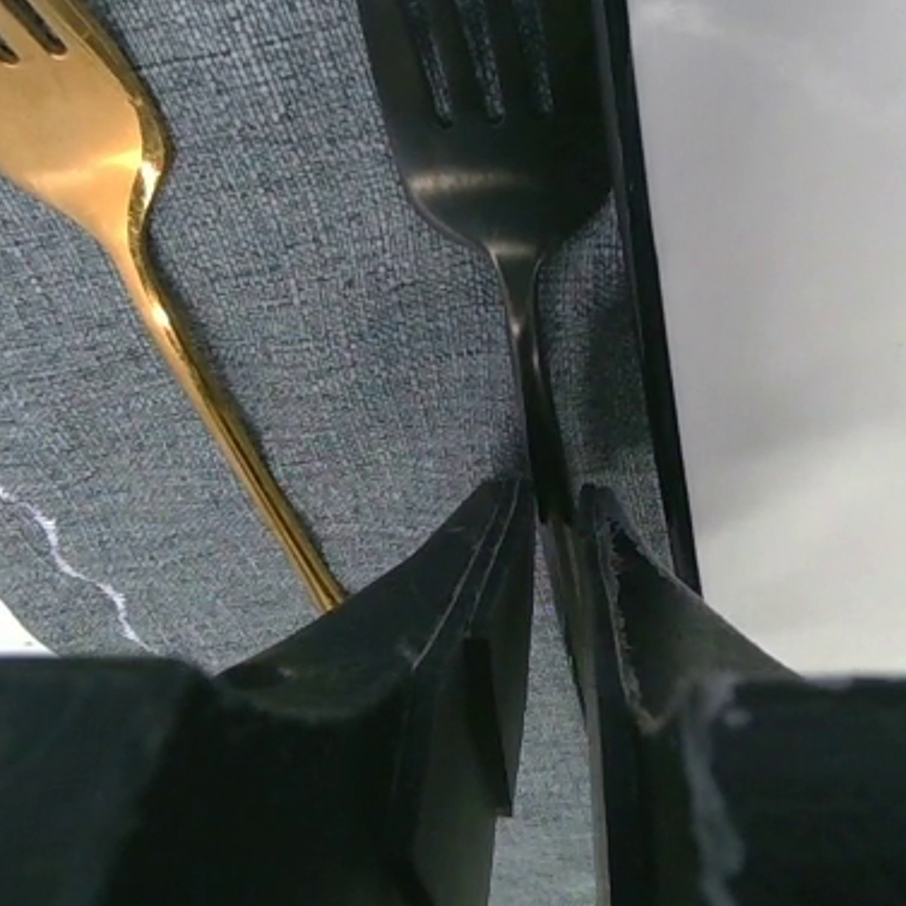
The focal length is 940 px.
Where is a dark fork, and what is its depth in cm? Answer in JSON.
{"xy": [510, 179], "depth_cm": 11.6}
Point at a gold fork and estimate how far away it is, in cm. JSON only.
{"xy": [39, 85], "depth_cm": 10.9}
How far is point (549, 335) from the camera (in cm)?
13.4
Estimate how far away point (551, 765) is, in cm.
22.6
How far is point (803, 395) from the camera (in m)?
0.131
